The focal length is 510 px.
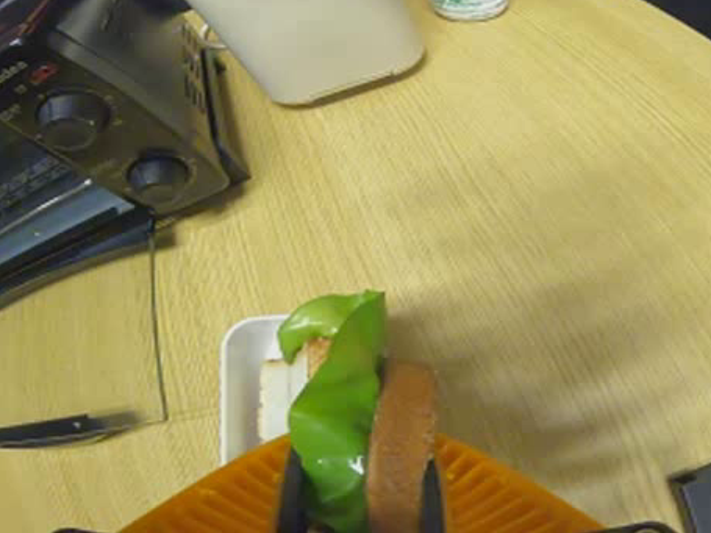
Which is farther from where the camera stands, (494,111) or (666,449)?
(494,111)

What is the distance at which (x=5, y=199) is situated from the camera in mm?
387

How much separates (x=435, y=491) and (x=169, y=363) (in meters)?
0.245

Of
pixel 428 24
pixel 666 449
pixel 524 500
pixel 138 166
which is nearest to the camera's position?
pixel 524 500

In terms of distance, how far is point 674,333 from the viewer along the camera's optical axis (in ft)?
0.709

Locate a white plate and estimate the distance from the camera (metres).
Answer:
(246, 377), 0.241 metres

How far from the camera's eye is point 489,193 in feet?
0.942

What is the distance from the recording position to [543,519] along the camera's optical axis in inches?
3.39

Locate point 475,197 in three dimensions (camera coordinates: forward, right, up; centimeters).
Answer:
(28.8, 7.0, 4.6)

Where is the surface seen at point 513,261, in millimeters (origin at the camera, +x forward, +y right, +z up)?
(263, 84, 3)

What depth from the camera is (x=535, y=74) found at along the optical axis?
321 mm

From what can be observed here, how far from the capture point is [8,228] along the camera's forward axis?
0.369 meters

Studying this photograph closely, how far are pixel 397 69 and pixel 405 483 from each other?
1.036ft

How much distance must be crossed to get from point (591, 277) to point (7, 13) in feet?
1.164

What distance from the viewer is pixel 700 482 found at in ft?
0.543

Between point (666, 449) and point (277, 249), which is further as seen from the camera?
point (277, 249)

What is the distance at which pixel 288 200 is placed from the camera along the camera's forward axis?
0.328 m

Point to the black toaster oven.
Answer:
[35, 144]

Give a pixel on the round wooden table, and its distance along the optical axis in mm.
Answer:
[599,214], 260 mm

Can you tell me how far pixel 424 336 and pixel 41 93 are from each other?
0.764 ft
